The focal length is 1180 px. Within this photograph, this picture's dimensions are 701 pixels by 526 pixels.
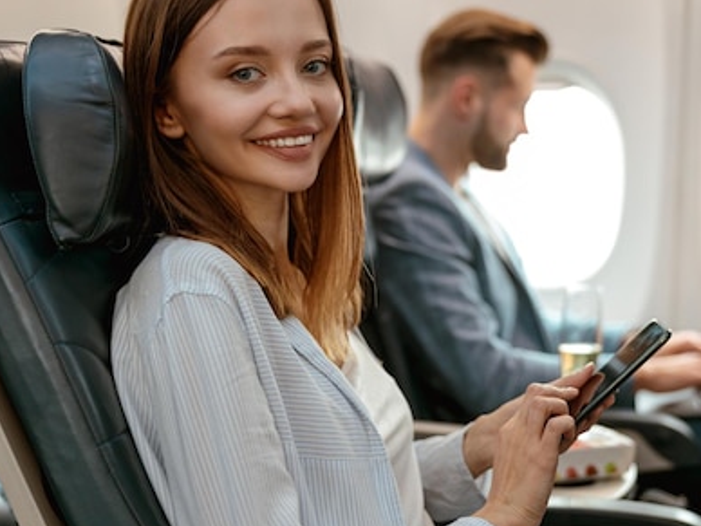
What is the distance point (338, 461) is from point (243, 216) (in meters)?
0.29

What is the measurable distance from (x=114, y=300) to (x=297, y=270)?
23cm

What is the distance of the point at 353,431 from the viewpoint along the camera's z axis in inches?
49.2

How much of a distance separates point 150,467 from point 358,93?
1.05 meters

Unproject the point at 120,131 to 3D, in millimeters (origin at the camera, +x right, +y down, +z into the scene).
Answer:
(-232, -133, 1211)

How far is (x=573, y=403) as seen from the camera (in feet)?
4.64

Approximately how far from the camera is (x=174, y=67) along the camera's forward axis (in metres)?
1.29

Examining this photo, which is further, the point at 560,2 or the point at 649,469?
the point at 560,2

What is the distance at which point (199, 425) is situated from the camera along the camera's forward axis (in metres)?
1.10

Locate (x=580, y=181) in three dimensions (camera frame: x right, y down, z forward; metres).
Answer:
(0.81, -0.29, 4.10)

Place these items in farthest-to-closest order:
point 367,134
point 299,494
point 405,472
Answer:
point 367,134
point 405,472
point 299,494

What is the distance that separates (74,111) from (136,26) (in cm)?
15

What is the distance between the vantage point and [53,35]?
122cm

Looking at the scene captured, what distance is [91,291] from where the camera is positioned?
1284mm

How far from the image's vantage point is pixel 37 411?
48.9 inches

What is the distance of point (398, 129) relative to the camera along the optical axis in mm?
2432

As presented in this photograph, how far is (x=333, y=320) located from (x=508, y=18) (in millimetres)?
1747

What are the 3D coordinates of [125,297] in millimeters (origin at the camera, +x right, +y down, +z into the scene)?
(-236, 36, 1257)

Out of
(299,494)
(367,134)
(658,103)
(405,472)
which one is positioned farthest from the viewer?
(658,103)

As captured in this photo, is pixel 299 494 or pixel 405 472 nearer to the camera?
pixel 299 494

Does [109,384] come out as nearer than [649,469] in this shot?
Yes

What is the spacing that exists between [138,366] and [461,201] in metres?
1.69

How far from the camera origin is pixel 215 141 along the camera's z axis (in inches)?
51.3
